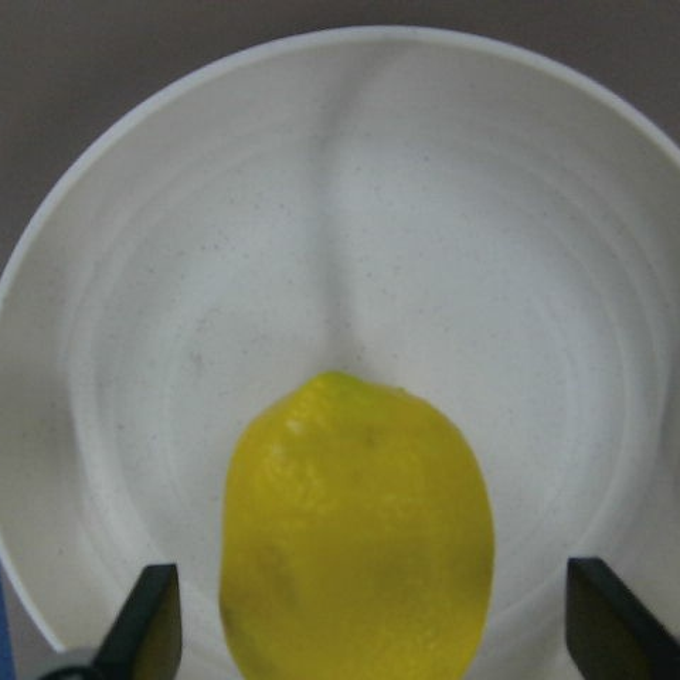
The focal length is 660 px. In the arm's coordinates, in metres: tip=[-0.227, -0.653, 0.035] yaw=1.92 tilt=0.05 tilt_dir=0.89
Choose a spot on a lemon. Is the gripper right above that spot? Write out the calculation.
Lemon: pixel (356, 574)
Where the gripper would land: (369, 578)
Offset right in the picture ≈ -0.005 m
Offset up in the picture ≈ 0.013 m
Picture right, in the arm's axes = (cos(yaw), sin(yaw)) = (cos(1.92), sin(1.92)) = (-0.342, 0.940)
Picture up, in the arm's axes = (-sin(yaw), cos(yaw)) = (-0.940, -0.342)
Move = offset right * picture right + offset up * picture up = -0.005 * (-0.342, 0.940) + 0.013 * (-0.940, -0.342) = (-0.011, -0.009) m
New position = tip + move = (-0.227, -0.653) + (-0.011, -0.009) = (-0.238, -0.662) m
Distance to move = sqrt((-0.011)^2 + (-0.009)^2) = 0.014 m
Lined up (within 0.02 m)? 0.014 < 0.02, so yes
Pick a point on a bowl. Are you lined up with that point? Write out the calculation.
Bowl: pixel (425, 211)
Where the gripper would land: (369, 578)
Offset right in the picture ≈ 0.019 m
Offset up in the picture ≈ 0.089 m
Picture right, in the arm's axes = (cos(yaw), sin(yaw)) = (cos(1.92), sin(1.92)) = (-0.342, 0.940)
Picture up, in the arm's axes = (-sin(yaw), cos(yaw)) = (-0.940, -0.342)
Move = offset right * picture right + offset up * picture up = 0.019 * (-0.342, 0.940) + 0.089 * (-0.940, -0.342) = (-0.090, -0.013) m
New position = tip + move = (-0.227, -0.653) + (-0.090, -0.013) = (-0.317, -0.666) m
Distance to move = sqrt((-0.090)^2 + (-0.013)^2) = 0.091 m
Lined up (within 0.02 m)? 0.091 >= 0.02, so no
